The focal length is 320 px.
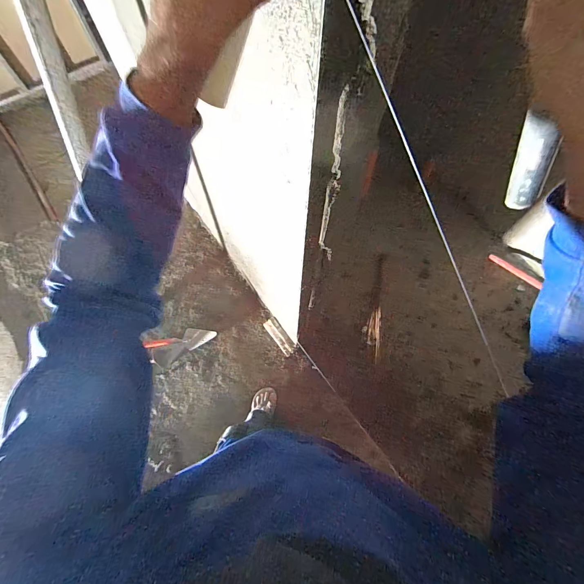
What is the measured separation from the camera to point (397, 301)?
162.0 cm

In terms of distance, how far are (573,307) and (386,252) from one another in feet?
4.905

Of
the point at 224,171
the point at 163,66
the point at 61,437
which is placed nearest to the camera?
the point at 163,66

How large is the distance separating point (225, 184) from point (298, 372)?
86.7 cm

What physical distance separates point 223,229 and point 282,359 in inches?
25.45

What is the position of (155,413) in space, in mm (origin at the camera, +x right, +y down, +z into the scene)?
(-597, 533, 1413)

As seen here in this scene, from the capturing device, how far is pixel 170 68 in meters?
0.187

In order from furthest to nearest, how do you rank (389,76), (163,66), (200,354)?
(200,354) > (389,76) > (163,66)

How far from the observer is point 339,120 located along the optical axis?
0.430m

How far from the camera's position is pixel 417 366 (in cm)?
149.5

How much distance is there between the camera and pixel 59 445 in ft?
0.821

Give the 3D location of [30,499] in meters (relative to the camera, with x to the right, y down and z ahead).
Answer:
(-0.192, 0.153, 0.237)

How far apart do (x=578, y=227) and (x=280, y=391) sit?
4.551 ft

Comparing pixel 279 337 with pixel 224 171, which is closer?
pixel 224 171

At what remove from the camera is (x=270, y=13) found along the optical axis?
0.364 metres

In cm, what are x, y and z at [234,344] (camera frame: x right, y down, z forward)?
(-27.3, 24.8, 154.0)

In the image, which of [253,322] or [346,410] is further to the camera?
[253,322]

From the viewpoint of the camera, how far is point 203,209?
1755mm

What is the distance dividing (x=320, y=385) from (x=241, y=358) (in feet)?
1.268

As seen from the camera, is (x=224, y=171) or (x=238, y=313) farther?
(x=238, y=313)

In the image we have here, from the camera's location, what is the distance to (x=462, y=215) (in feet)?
4.841

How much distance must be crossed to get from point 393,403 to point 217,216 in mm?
1144

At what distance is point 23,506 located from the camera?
0.763 feet
